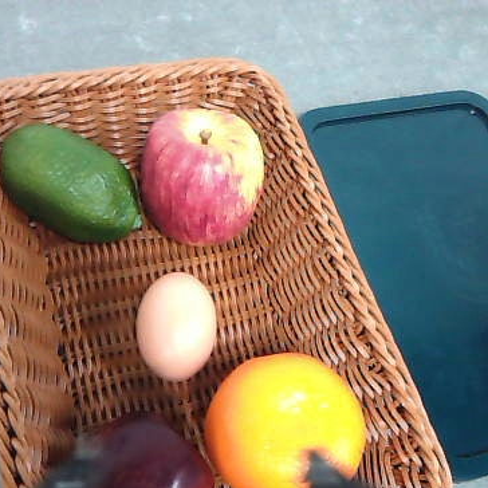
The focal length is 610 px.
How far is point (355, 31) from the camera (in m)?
0.50
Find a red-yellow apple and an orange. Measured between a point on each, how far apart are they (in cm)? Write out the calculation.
Red-yellow apple: pixel (203, 160), depth ≈ 31.9 cm
Orange: pixel (283, 408), depth ≈ 28.0 cm
Offset across the image ≈ 13.0 cm
Depth offset = 31.9 - 28.0 = 3.9 cm
Straight-line distance = √(offset across the image² + depth offset²) = √(13.0² + 3.9²) = 13.6 cm
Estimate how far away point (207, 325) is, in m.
0.32
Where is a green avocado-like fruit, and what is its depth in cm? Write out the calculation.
Pixel: (69, 184)
Edge pixels: (2, 147), (141, 223)
Span in the image = √((141 - 2)² + (223 - 147)²) = 158 px
Real span ≈ 8.5 cm
Distance = focal length · real span / span in the image = 610 · 8.5 / 158 = 32.8 cm
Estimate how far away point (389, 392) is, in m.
0.30
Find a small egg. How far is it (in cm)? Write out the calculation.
Pixel: (176, 321)
Edge pixels: (176, 272), (176, 380)
Span in the image = 380 - 272 = 108 px
Real span ≈ 5.8 cm
Distance = focal length · real span / span in the image = 610 · 5.8 / 108 = 32.8 cm
